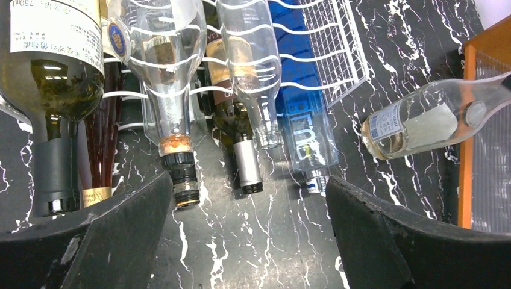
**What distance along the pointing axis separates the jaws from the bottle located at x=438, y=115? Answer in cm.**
16.7

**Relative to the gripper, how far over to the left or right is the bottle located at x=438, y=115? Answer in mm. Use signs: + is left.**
-250

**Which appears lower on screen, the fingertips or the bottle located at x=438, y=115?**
the fingertips

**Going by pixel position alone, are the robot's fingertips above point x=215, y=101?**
no

